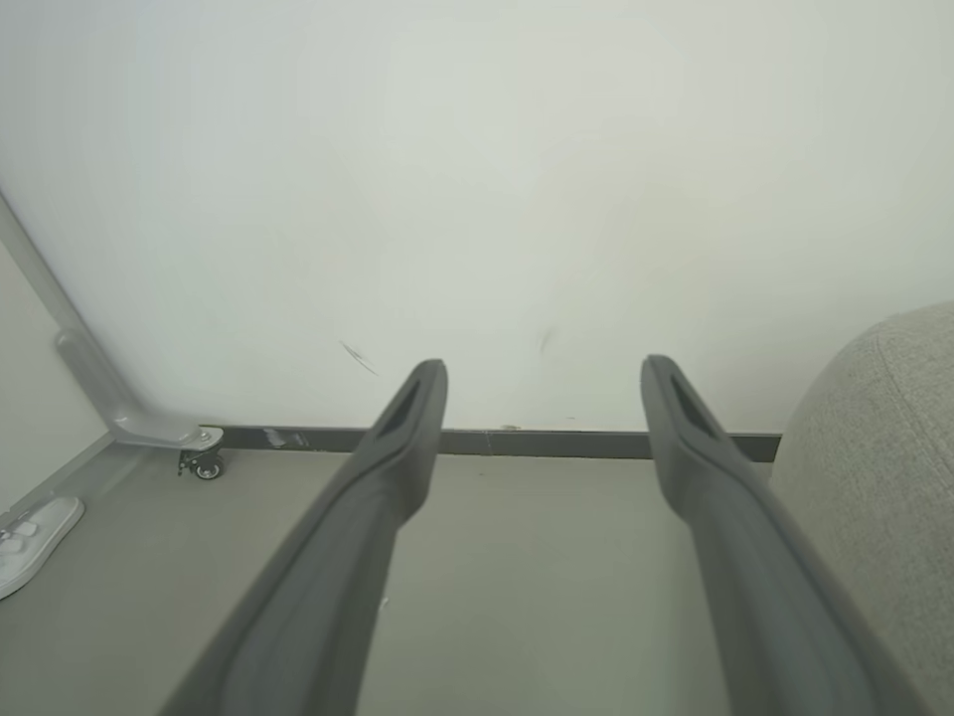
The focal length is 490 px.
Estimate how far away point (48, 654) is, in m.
0.52
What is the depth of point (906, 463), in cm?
21.1
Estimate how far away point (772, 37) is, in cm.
36.5
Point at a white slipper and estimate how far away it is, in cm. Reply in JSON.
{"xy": [16, 551], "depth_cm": 61.6}
